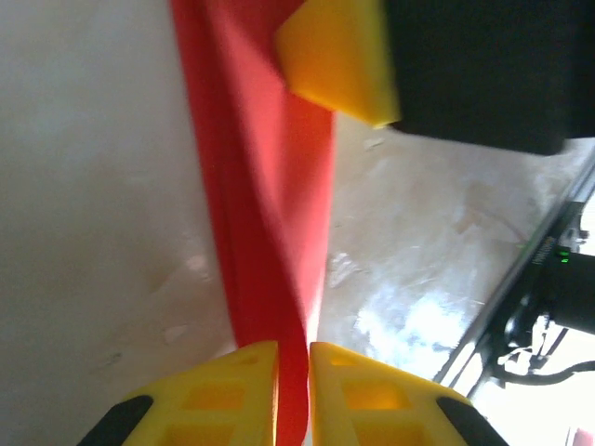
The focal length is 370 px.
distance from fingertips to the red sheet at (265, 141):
58 millimeters.
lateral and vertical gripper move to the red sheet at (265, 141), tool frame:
Left by 8 millimeters, then up by 49 millimeters.
